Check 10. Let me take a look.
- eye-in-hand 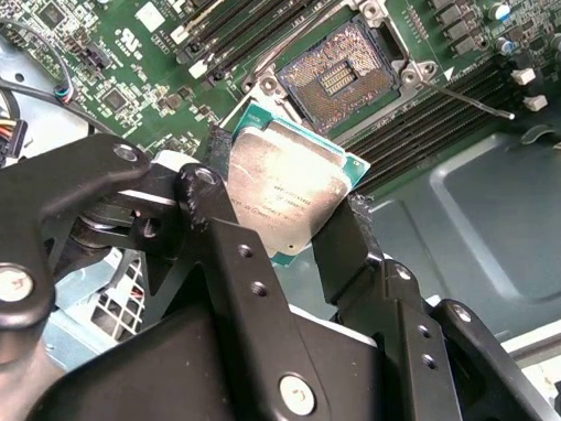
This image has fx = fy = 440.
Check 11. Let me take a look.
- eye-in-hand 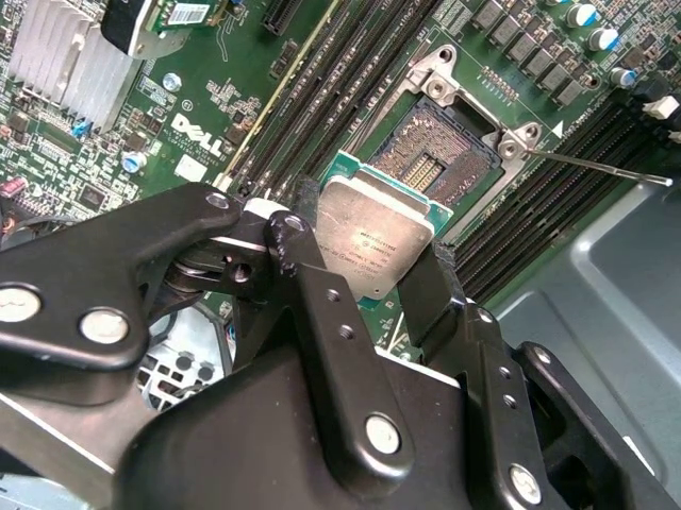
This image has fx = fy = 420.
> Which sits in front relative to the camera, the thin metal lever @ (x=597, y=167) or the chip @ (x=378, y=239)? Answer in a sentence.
Between the thin metal lever @ (x=597, y=167) and the chip @ (x=378, y=239), the one closer to the camera is the chip.
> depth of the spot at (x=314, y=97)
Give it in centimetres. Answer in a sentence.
The distance between the lens and the spot at (x=314, y=97) is 19.2 cm.
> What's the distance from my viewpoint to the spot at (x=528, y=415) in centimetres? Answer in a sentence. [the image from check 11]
Relative to the camera, the spot at (x=528, y=415) sits at a depth of 8.5 cm.
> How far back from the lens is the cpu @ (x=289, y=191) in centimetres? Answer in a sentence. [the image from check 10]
From where the picture was taken, the cpu @ (x=289, y=191) is about 14.6 cm away.
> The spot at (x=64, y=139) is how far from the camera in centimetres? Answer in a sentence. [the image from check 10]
In camera coordinates, the spot at (x=64, y=139) has a depth of 29.7 cm.
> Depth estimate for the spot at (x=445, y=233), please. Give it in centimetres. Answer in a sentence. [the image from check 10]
Relative to the camera, the spot at (x=445, y=233) sits at a depth of 25.7 cm.
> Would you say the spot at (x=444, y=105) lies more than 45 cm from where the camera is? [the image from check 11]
no
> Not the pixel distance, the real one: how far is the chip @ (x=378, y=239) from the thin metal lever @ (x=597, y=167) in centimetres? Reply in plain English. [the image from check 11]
Straight-line distance, the chip @ (x=378, y=239) to the thin metal lever @ (x=597, y=167): 12.8 cm.
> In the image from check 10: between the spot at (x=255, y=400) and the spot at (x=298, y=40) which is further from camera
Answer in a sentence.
Comparing how far the spot at (x=255, y=400) and the spot at (x=298, y=40) are from the camera, the farther is the spot at (x=298, y=40).
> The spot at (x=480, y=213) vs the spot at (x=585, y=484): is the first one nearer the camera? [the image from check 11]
no
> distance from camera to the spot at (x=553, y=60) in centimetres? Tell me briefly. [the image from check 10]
The spot at (x=553, y=60) is at a depth of 26.7 cm.
